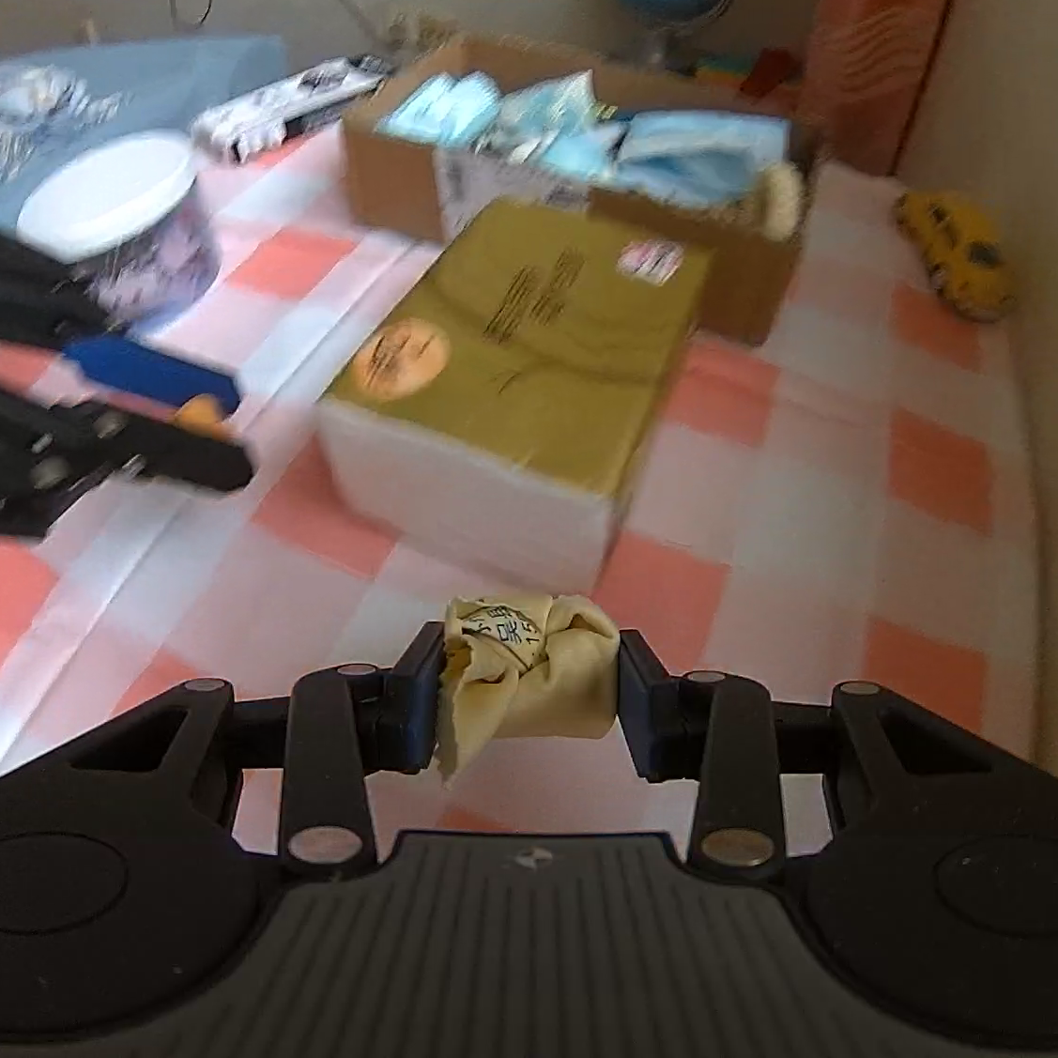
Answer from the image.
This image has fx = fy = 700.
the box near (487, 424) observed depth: 0.198 meters
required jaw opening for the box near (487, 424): 0.093 meters
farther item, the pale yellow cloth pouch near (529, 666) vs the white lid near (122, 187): The white lid
